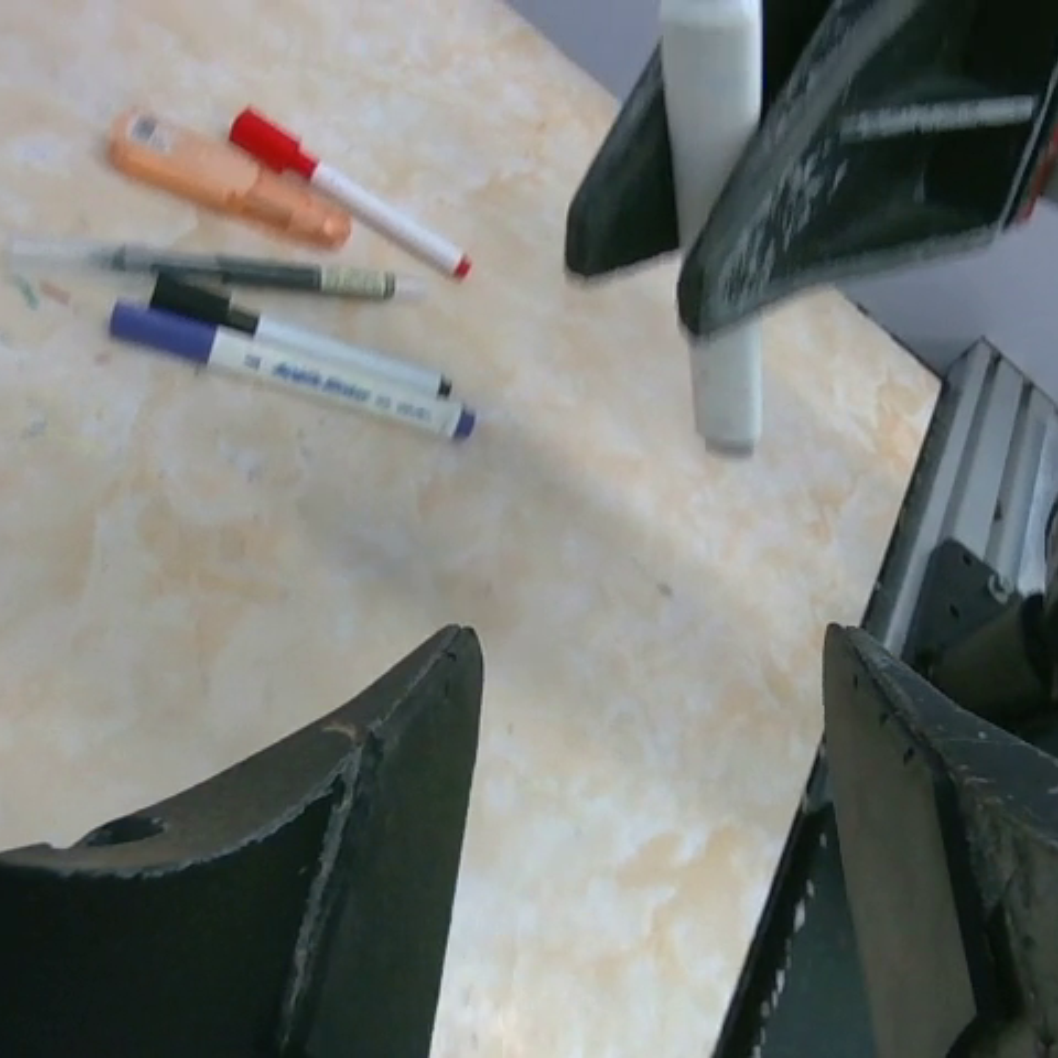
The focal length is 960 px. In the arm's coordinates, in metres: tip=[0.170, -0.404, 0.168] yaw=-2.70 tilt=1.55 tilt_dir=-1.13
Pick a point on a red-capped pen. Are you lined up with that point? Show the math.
Red-capped pen: at (261, 137)
Spot straight below the gripper: (373, 919)
Error right in the picture ≈ -0.105 m
Error up in the picture ≈ 0.273 m
Picture right, in the arm's axes = (cos(yaw), sin(yaw)) = (cos(-2.70), sin(-2.70)) = (-0.904, -0.427)
Picture up, in the arm's axes = (-sin(yaw), cos(yaw)) = (0.427, -0.904)
Move = error right · picture right + error up · picture up = -0.105 · (-0.904, -0.427) + 0.273 · (0.427, -0.904) = (0.211, -0.202) m
Target = tip + move = (0.170, -0.404) + (0.211, -0.202) = (0.381, -0.606) m
Length of the move = √(0.211² + (-0.202)²) = 0.292 m
Lined up (within 0.02 m)? 0.292 ≥ 0.02, so no
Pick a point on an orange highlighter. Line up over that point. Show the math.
Orange highlighter: at (177, 159)
Spot straight below the gripper: (373, 919)
Error right in the picture ≈ -0.125 m
Error up in the picture ≈ 0.236 m
Picture right, in the arm's axes = (cos(yaw), sin(yaw)) = (cos(-2.70), sin(-2.70)) = (-0.904, -0.427)
Picture up, in the arm's axes = (-sin(yaw), cos(yaw)) = (0.427, -0.904)
Move = error right · picture right + error up · picture up = -0.125 · (-0.904, -0.427) + 0.236 · (0.427, -0.904) = (0.214, -0.160) m
Target = tip + move = (0.170, -0.404) + (0.214, -0.160) = (0.384, -0.564) m
Length of the move = √(0.214² + (-0.160)²) = 0.267 m
Lined up to begin with (within 0.02 m)? 0.267 ≥ 0.02, so no
